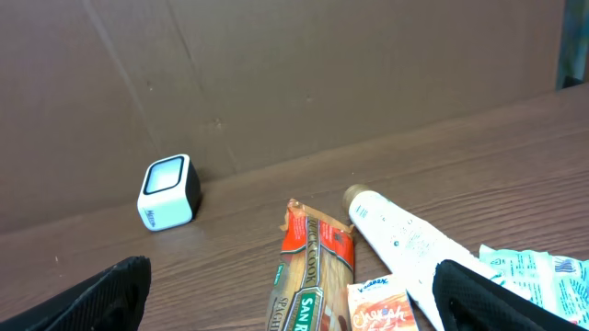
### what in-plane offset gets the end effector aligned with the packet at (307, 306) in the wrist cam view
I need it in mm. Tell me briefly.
Roughly 12 mm to the right and 127 mm down.

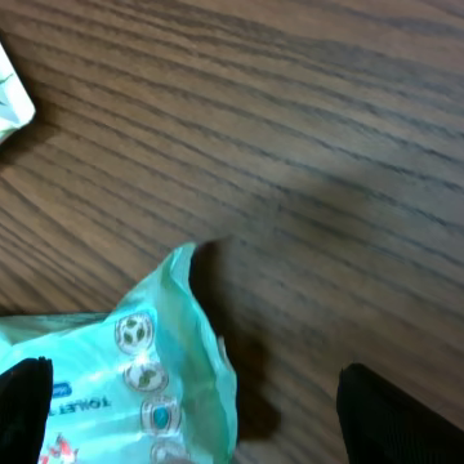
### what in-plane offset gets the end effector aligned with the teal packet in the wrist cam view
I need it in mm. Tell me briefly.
Roughly 16 mm to the left and 34 mm down.

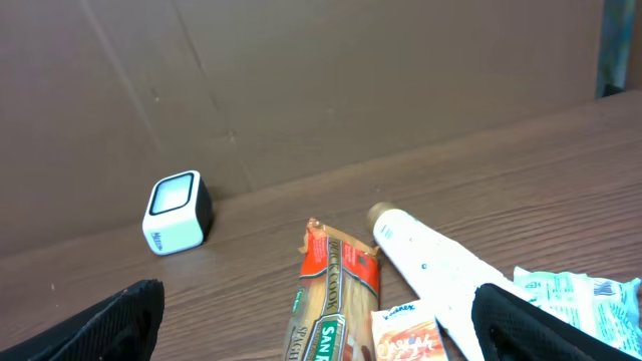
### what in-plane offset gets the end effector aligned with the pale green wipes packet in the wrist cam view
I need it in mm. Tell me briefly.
Roughly 204 mm to the right and 112 mm down.

